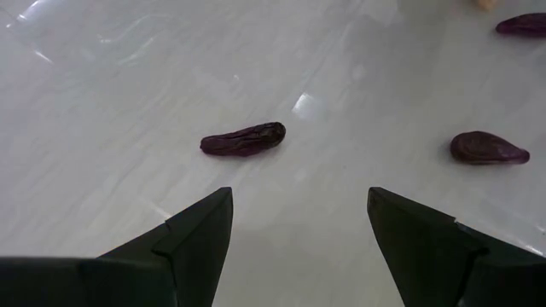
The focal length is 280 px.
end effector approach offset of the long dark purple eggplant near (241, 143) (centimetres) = 8.2
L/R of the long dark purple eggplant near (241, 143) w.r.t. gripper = left
